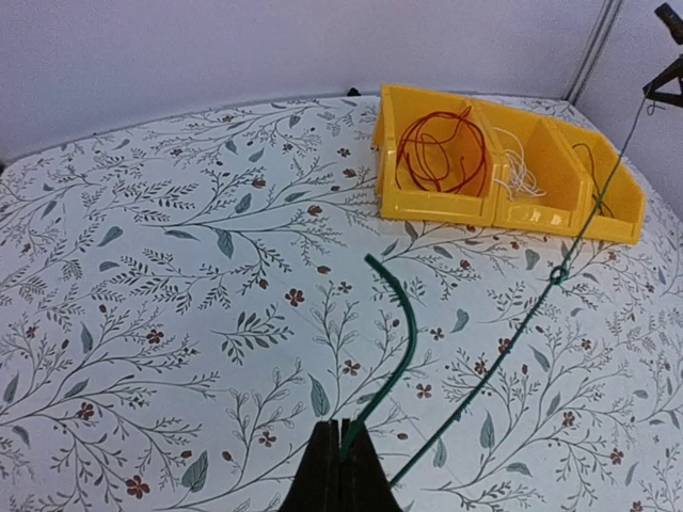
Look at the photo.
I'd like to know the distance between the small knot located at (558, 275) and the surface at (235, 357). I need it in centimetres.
34.7 centimetres.
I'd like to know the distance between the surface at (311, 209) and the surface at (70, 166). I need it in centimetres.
34.0 centimetres.
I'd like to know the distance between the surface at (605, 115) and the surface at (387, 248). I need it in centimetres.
69.4 centimetres.
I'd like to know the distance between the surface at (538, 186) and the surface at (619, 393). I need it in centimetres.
28.3 centimetres.
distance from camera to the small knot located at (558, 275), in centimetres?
35.9 centimetres.
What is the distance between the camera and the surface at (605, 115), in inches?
25.0 inches.
